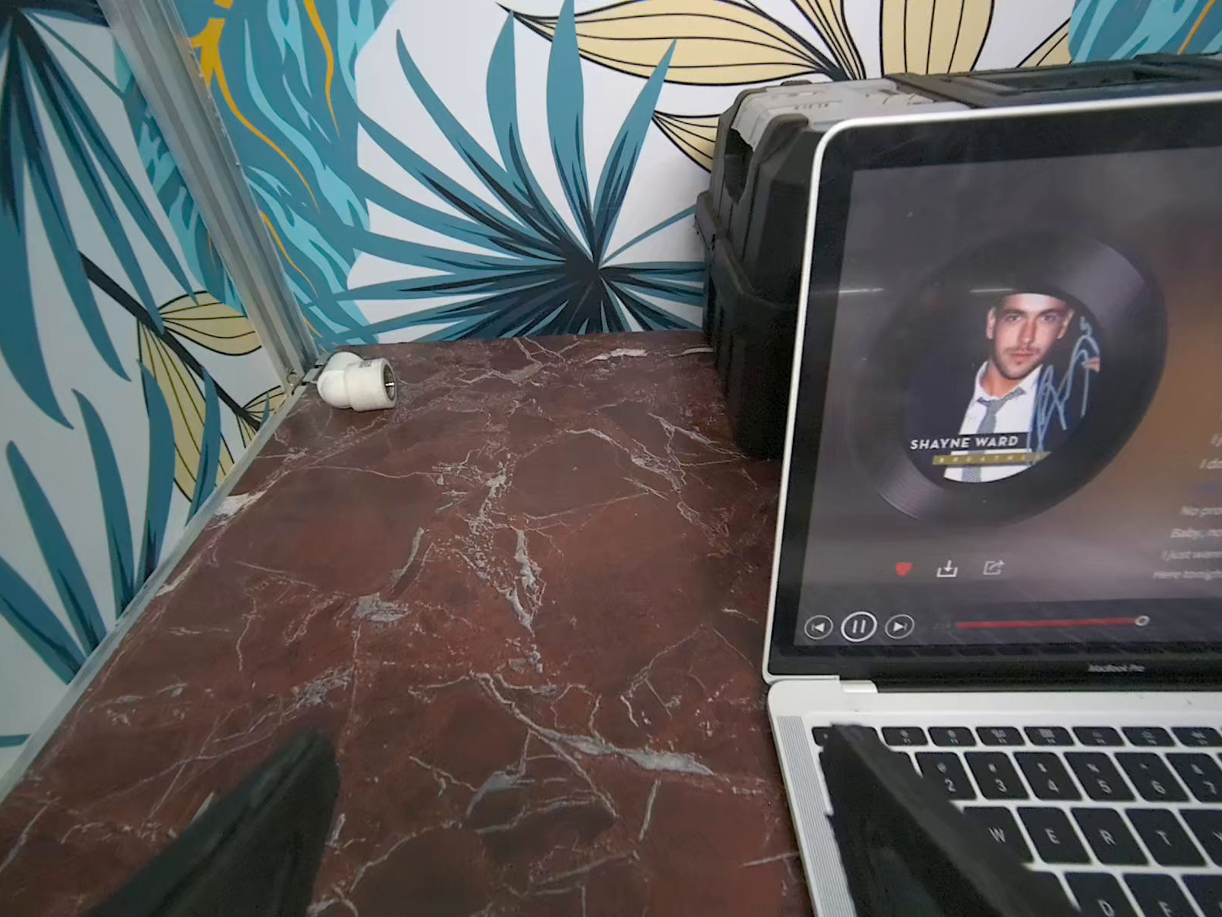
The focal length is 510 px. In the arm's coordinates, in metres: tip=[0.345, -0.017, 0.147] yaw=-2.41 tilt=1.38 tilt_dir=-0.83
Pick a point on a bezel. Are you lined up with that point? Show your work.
Bezel: at (1115, 669)
Spot straight below the gripper: below the picture
Error right in the picture ≈ 0.230 m
Error up in the picture ≈ 0.080 m
Picture right, in the arm's axes = (cos(yaw), sin(yaw)) = (cos(-2.41), sin(-2.41)) = (-0.744, -0.668)
Picture up, in the arm's axes = (-sin(yaw), cos(yaw)) = (0.668, -0.744)
Move = error right × picture right + error up × picture up = 0.230 × (-0.744, -0.668) + 0.080 × (0.668, -0.744) = (-0.118, -0.213) m
New position = tip + move = (0.345, -0.017) + (-0.118, -0.213) = (0.227, -0.230) m
Distance to move = √((-0.118)² + (-0.213)²) = 0.244 m
Lined up (within 0.02 m)? 0.244 ≥ 0.02, so no
